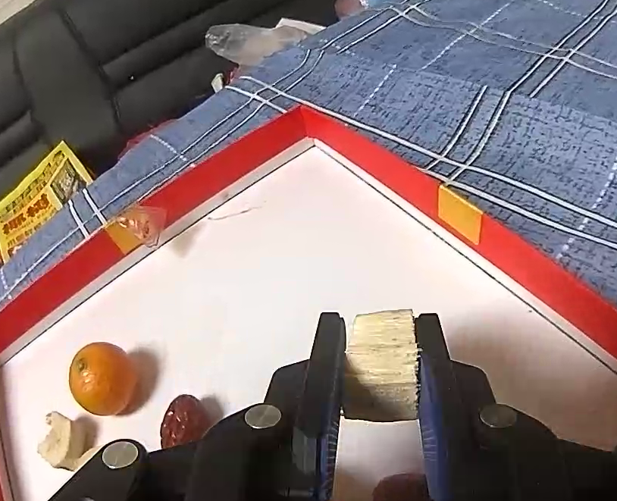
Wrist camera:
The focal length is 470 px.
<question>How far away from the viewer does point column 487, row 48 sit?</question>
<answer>Around 29.7 cm.</answer>
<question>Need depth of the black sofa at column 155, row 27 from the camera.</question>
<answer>Around 94.3 cm.</answer>
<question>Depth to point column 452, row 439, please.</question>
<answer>Around 7.6 cm.</answer>
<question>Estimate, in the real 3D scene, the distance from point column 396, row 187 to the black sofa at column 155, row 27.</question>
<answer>Around 95.4 cm.</answer>
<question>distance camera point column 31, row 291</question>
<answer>Around 23.2 cm.</answer>
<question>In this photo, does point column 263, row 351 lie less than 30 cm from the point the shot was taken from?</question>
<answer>Yes.</answer>
